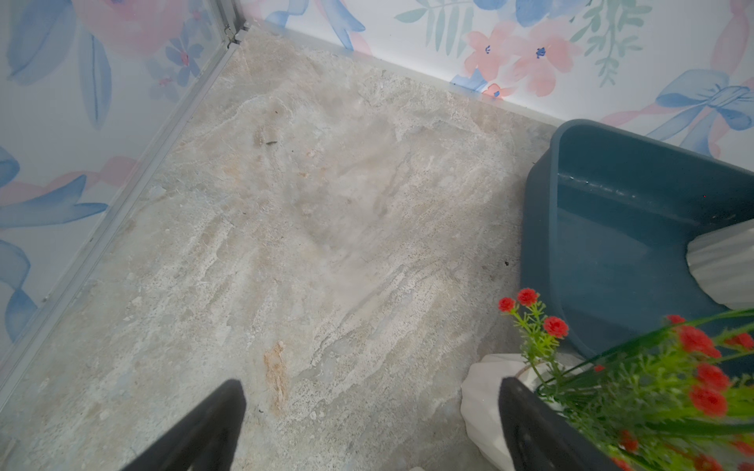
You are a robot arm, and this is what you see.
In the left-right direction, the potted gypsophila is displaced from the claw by 125 mm right.
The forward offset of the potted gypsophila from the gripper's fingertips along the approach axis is 13 mm.
